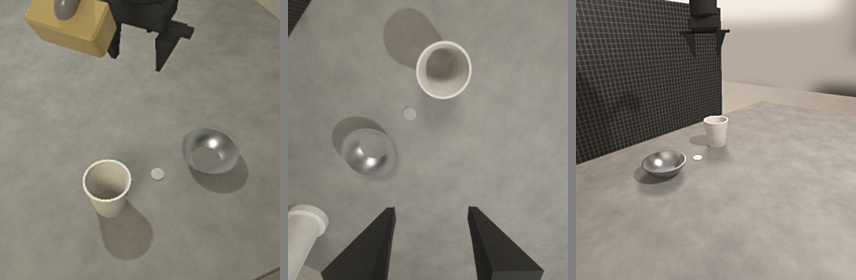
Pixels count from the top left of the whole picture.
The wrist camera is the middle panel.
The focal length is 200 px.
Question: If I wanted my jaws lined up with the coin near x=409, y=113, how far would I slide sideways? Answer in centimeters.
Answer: left by 3.7

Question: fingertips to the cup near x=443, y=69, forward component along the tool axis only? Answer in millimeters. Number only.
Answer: 244

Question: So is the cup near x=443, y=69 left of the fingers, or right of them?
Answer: right

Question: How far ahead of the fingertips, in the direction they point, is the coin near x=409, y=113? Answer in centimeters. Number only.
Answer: 24.5

